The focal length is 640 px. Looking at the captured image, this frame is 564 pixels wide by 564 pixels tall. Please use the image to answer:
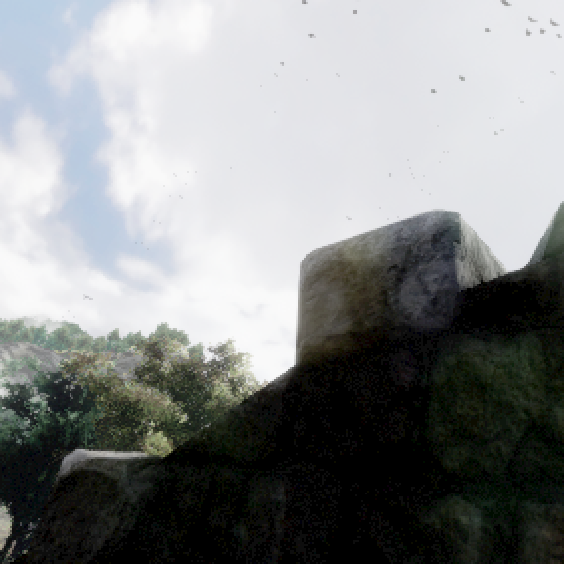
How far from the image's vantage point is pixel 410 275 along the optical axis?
2.11 metres

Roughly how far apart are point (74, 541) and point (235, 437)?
77cm

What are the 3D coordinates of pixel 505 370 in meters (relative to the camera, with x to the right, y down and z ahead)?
(0.64, 0.25, 1.76)

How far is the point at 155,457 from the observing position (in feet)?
8.53

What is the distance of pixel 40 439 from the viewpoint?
36540 millimetres

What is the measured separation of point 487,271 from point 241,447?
1.06 m

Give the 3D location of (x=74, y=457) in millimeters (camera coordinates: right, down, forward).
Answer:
(-821, 710, 2896)

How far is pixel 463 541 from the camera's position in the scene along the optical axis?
1635 millimetres

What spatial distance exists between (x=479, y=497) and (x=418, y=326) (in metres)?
0.56

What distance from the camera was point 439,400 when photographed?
1.87 meters

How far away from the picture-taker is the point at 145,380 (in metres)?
30.7

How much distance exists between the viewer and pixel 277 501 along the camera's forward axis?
212 cm

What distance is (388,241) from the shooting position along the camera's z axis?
2.22m

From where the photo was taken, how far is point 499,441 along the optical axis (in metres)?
1.68

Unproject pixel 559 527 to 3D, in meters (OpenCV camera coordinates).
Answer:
(0.66, 0.58, 1.48)

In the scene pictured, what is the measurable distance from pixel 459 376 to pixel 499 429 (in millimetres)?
212

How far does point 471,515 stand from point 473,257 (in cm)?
86
